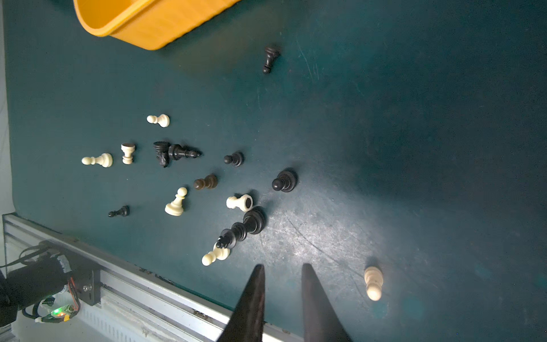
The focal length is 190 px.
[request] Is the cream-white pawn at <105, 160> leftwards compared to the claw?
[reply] yes
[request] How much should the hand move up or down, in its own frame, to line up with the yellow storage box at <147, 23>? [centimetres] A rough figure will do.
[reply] The up/down offset of the yellow storage box at <147, 23> from the tool axis, in gripper coordinates, is 13 cm up.
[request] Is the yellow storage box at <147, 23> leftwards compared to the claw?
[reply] yes
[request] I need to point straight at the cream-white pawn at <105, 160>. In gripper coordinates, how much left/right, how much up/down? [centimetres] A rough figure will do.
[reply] The alignment correction needed for the cream-white pawn at <105, 160> in the tool frame is 28 cm left and 4 cm down.
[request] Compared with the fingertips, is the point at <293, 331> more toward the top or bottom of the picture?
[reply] The point at <293, 331> is nearer the bottom of the picture than the fingertips.
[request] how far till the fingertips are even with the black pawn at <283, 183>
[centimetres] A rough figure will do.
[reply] Ignoring sideways offset, the black pawn at <283, 183> is ahead of the fingertips along the gripper's pointing direction by 10 cm.
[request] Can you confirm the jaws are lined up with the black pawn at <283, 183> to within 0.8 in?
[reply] yes
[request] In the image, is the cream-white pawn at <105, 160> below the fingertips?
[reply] No.
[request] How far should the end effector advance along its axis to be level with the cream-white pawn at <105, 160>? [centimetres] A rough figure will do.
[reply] Along where the gripper points, the separation between its tips and the cream-white pawn at <105, 160> is 22 cm.
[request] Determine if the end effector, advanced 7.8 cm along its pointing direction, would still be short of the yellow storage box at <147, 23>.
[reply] yes
